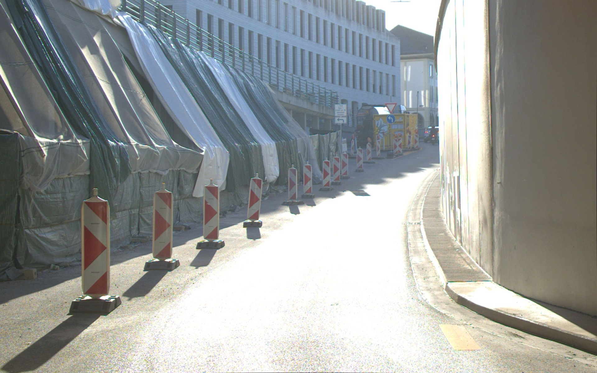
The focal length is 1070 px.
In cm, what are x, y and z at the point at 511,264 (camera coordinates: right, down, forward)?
(258, 98, 1274)

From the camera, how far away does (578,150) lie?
1051 centimetres

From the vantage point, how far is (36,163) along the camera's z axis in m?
15.0

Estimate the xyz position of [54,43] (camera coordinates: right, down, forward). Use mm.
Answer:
(-4339, -2489, 19116)

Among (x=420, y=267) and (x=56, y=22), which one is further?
(x=56, y=22)

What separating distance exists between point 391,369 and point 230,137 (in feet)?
75.4

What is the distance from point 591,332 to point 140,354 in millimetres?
4022

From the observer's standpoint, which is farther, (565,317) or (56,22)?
(56,22)

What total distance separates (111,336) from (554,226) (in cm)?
468

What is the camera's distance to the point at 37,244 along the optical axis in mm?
15112

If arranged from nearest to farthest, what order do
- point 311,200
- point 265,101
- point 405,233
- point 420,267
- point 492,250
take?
1. point 492,250
2. point 420,267
3. point 405,233
4. point 311,200
5. point 265,101

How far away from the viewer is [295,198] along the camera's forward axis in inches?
1486

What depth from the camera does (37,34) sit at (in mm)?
18566

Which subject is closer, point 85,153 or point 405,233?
point 85,153

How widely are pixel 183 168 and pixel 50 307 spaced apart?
511 inches

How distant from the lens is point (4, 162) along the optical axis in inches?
564

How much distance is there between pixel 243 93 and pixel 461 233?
1897 cm

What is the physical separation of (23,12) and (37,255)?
17.1 ft

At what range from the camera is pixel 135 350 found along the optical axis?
9.20 meters

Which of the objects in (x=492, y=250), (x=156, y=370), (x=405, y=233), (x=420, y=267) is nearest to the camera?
(x=156, y=370)

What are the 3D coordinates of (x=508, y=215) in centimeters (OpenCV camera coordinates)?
(259, 40, 1299)

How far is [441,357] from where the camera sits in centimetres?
894

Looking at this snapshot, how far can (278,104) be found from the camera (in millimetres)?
46635
